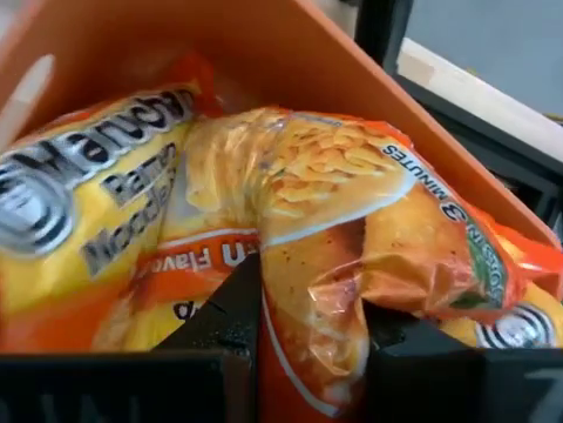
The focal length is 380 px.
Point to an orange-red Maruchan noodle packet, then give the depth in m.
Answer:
(319, 200), 0.085 m

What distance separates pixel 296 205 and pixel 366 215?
0.01 metres

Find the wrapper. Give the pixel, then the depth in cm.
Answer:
(310, 315), 7.3 cm

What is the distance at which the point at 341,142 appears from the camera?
9.7cm

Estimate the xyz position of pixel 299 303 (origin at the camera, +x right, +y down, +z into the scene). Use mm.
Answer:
(3, 18, 74)

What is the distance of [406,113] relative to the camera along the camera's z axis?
0.12 meters

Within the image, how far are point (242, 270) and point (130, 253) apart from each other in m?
0.03

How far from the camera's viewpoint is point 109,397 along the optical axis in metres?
0.03

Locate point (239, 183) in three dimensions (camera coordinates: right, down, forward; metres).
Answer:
(-0.011, -0.007, 0.101)

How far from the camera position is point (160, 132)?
110 millimetres

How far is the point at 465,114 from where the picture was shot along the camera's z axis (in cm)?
19.2

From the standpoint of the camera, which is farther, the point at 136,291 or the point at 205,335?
the point at 136,291

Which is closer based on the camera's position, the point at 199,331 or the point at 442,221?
the point at 199,331

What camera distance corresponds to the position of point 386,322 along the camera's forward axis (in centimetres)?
6.9

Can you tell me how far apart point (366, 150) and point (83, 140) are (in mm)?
71

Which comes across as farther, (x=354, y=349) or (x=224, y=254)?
(x=224, y=254)

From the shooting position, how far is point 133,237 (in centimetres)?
9.7

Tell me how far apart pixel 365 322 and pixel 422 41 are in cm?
18.8

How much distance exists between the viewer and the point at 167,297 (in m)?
0.10
